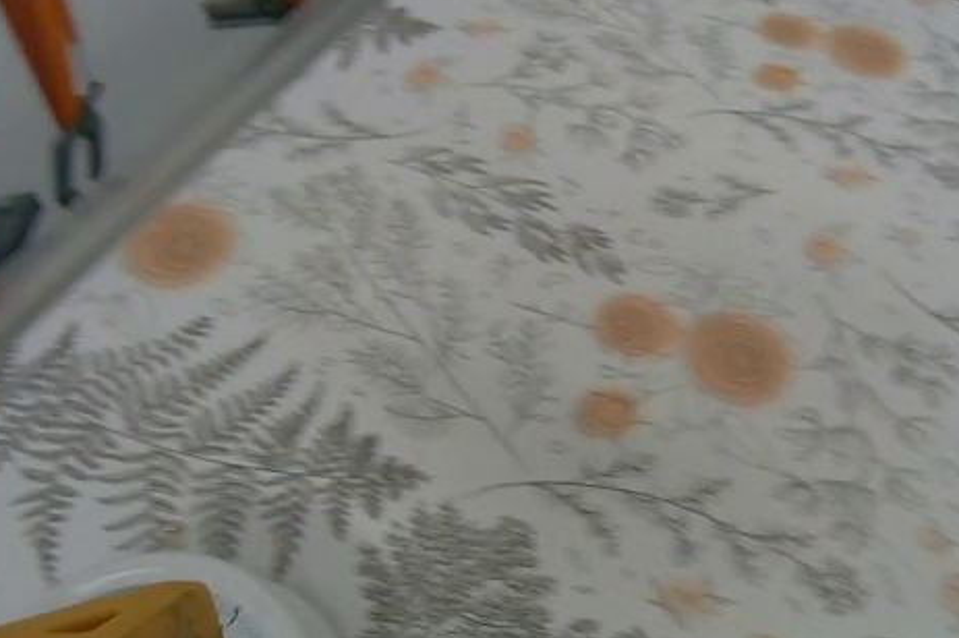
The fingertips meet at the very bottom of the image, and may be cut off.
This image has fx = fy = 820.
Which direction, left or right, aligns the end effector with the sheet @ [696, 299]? Confirmed: right.
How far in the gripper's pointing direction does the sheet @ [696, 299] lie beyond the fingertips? About 22.2 cm along the axis.
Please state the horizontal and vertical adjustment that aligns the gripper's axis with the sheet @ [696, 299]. It's 3.6 cm right and 6.0 cm down in the gripper's frame.
